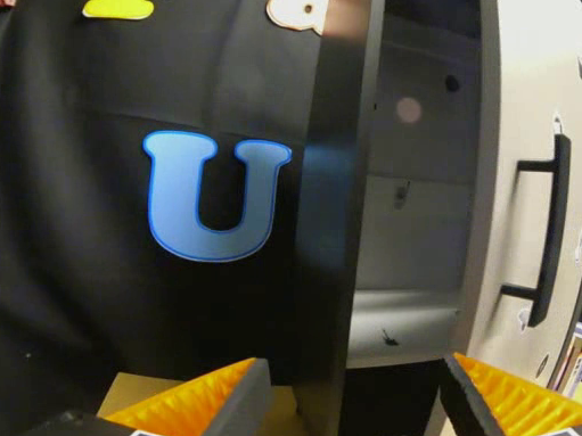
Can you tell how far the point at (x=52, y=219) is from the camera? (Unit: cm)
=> 69.0 centimeters.
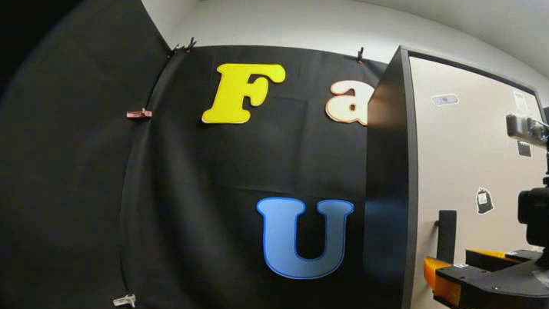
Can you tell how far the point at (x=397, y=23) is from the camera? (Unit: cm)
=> 118.9 centimeters.
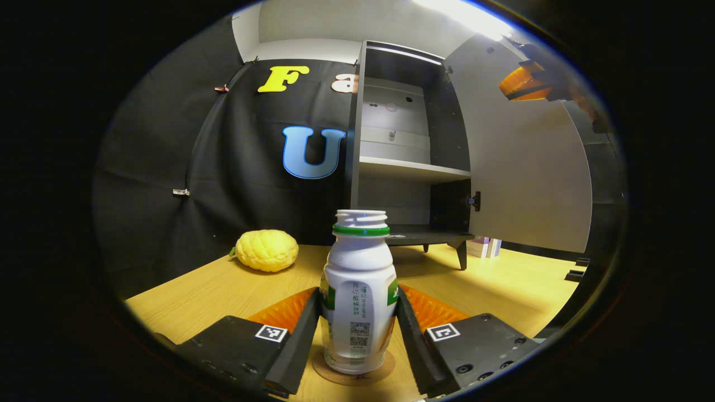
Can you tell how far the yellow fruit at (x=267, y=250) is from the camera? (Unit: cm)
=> 42.1 centimeters.
